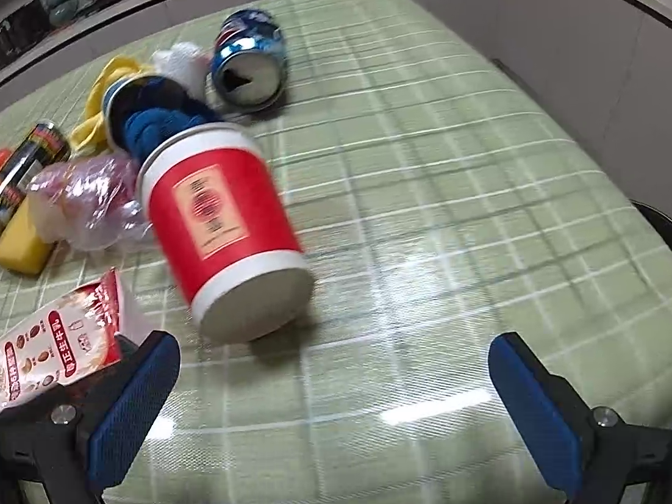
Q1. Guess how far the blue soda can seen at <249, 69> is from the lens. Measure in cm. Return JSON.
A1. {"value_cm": 26.3}

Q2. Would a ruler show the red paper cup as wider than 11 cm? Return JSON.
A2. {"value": false}

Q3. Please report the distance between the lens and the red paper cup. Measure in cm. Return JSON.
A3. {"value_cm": 14.3}

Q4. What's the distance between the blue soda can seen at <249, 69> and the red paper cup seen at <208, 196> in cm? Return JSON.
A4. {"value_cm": 16.1}

